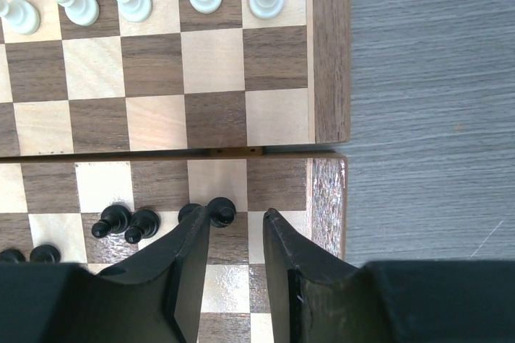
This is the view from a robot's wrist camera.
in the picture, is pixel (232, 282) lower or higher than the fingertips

Lower.

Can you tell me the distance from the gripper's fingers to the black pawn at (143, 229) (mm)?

Approximately 48 mm.

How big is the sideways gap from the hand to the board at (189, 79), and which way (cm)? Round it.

Left: 2 cm.

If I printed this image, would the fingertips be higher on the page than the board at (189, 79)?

No.

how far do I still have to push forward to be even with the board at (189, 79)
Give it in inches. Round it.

Approximately 2 in.

